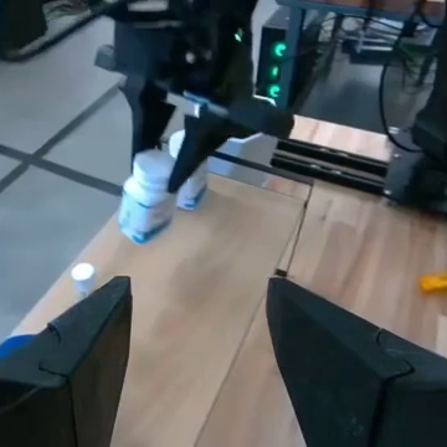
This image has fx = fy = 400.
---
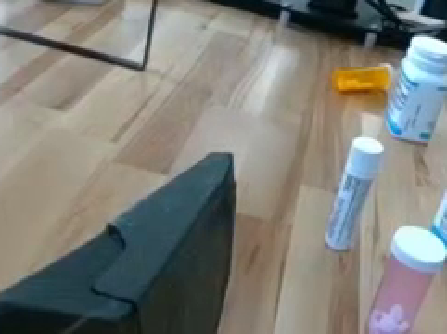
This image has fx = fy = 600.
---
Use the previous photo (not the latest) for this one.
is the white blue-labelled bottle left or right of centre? left
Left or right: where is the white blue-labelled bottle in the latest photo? right
